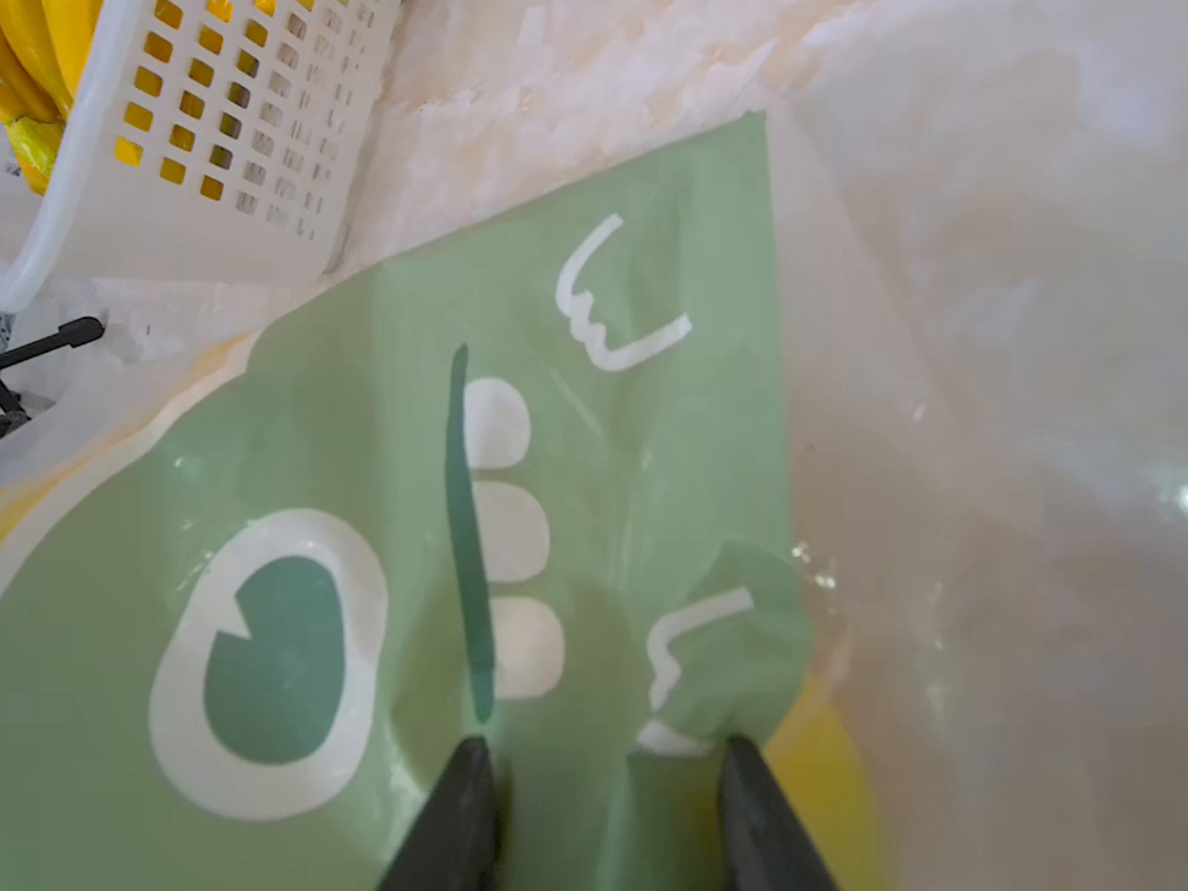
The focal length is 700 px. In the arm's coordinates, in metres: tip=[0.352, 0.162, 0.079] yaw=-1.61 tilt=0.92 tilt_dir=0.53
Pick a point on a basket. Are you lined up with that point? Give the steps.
Basket: at (240, 45)
Going straight down, the gripper lands at: (622, 788)
Error right in the image ≈ -0.154 m
Error up in the image ≈ 0.185 m
Image right, in the arm's axes = (cos(yaw), sin(yaw)) = (cos(-1.61), sin(-1.61)) = (-0.039, -0.999)
Image up, in the arm's axes = (-sin(yaw), cos(yaw)) = (0.999, -0.039)
Move = error right × image right + error up × image up = -0.154 × (-0.039, -0.999) + 0.185 × (0.999, -0.039) = (0.191, 0.147) m
Goal = tip + move = (0.352, 0.162) + (0.191, 0.147) = (0.543, 0.309) m
Length of the move = √(0.191² + 0.147²) = 0.241 m
Lined up (within 0.02 m)? 0.241 ≥ 0.02, so no
